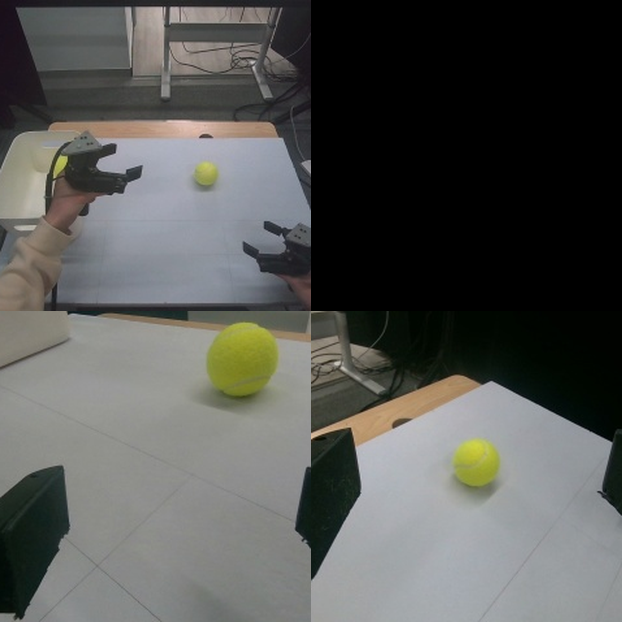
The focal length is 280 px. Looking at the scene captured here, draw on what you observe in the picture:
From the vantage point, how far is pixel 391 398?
1748mm

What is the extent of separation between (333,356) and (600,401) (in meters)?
1.904

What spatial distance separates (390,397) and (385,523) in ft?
5.084

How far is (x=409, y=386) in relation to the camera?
189.6 cm

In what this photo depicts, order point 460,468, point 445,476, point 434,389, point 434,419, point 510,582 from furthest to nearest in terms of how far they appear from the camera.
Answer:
point 434,389
point 434,419
point 445,476
point 460,468
point 510,582

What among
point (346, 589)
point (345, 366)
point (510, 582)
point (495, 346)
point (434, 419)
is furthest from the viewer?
point (345, 366)

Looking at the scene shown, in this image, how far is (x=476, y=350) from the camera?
5.028ft

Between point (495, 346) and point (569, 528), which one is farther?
point (495, 346)

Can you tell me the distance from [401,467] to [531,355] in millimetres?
1084

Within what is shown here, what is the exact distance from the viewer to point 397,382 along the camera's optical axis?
75.24 inches

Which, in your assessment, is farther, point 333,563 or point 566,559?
point 566,559

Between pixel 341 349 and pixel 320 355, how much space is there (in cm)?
40.2

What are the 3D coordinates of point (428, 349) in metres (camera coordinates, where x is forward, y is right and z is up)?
(1.732, -0.238, 0.728)

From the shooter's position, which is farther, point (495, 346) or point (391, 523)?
point (495, 346)

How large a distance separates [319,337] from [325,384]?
277 mm

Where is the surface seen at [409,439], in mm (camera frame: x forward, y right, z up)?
(470, -95, 45)

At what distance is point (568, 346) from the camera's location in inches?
44.55

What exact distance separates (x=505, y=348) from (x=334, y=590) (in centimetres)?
136.6

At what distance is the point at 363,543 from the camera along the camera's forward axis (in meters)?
0.317

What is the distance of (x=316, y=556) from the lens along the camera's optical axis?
2.80 inches

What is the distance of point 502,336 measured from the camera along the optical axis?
1.389 m

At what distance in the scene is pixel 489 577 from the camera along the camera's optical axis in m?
0.312

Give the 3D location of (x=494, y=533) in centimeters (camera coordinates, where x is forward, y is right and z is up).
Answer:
(35.7, 3.5, -8.5)
